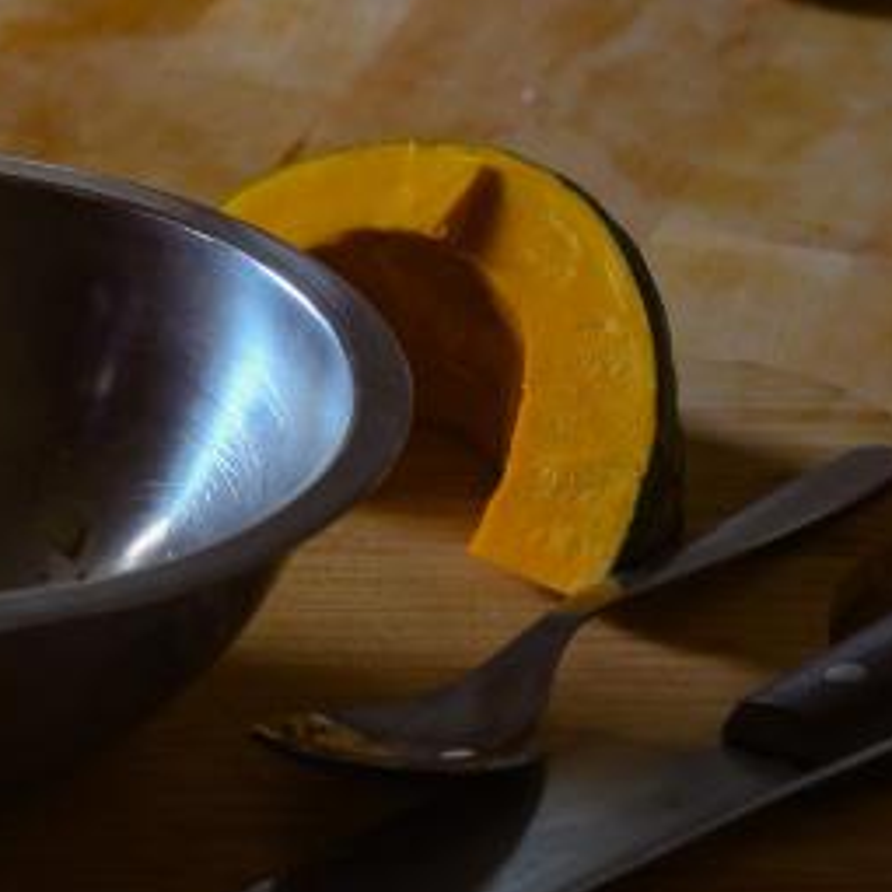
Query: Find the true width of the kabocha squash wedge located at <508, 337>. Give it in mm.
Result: About 57 millimeters across.
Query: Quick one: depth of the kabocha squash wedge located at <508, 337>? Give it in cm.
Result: Roughly 118.0 centimeters.
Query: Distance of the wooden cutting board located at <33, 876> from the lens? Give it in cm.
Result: It's 102.8 centimeters away.
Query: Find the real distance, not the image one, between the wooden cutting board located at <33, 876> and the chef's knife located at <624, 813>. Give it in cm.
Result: Just about 11.3 centimeters.
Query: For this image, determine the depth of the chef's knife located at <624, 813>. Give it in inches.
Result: 41.0 inches or so.
